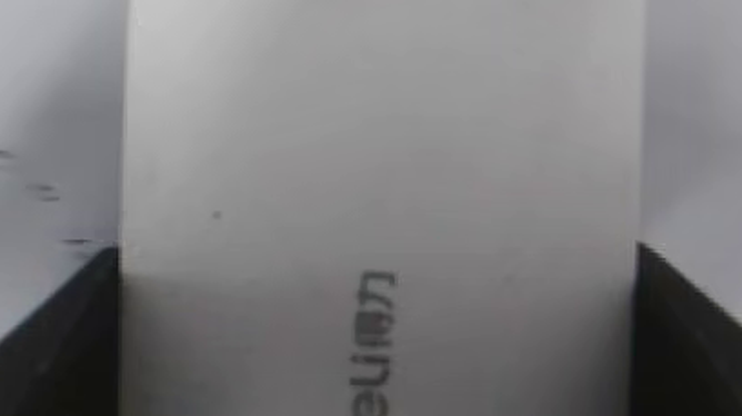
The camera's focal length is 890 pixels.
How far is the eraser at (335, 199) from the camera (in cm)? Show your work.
Actual size ~ 6.0 cm
Edge pixels: (122, 193), (636, 208)
Apparent size = sqrt((636 - 122)**2 + (208 - 193)**2) = 514 px
Distance from the camera = focal length * actual size / apparent size = 890 * 6.0 / 514 = 10.4 cm
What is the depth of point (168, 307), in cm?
10.3
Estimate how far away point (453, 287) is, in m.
0.10
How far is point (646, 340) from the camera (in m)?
0.10
